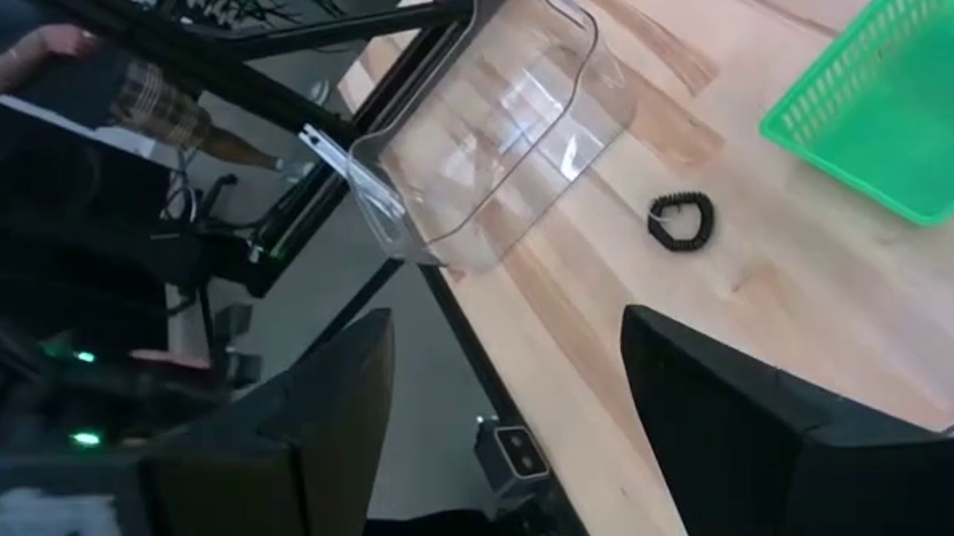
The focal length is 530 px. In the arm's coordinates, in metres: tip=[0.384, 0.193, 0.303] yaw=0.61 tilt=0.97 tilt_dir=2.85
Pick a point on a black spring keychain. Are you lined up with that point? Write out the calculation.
Black spring keychain: at (680, 246)
Where the gripper would land if it went straight down: (815, 399)
Error right in the picture ≈ -0.066 m
Error up in the picture ≈ 0.115 m
Picture right, in the arm's axes = (cos(yaw), sin(yaw)) = (cos(0.61), sin(0.61)) = (0.820, 0.573)
Picture up, in the arm's axes = (-sin(yaw), cos(yaw)) = (-0.573, 0.820)
Move = error right × picture right + error up × picture up = -0.066 × (0.820, 0.573) + 0.115 × (-0.573, 0.820) = (-0.120, 0.056) m
Target = tip + move = (0.384, 0.193) + (-0.120, 0.056) = (0.264, 0.249) m
Length of the move = √((-0.120)² + 0.056²) = 0.132 m
Lined up (within 0.02 m)? 0.132 ≥ 0.02, so no
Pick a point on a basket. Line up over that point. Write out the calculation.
Basket: at (879, 114)
Where the gripper would land if it went straight down: (815, 399)
Error right in the picture ≈ 0.070 m
Error up in the picture ≈ 0.175 m
Picture right, in the arm's axes = (cos(yaw), sin(yaw)) = (cos(0.61), sin(0.61)) = (0.820, 0.573)
Picture up, in the arm's axes = (-sin(yaw), cos(yaw)) = (-0.573, 0.820)
Move = error right × picture right + error up × picture up = 0.070 × (0.820, 0.573) + 0.175 × (-0.573, 0.820) = (-0.043, 0.184) m
Target = tip + move = (0.384, 0.193) + (-0.043, 0.184) = (0.341, 0.377) m
Length of the move = √((-0.043)² + 0.184²) = 0.189 m
Already lined up (within 0.02 m)? 0.189 ≥ 0.02, so no
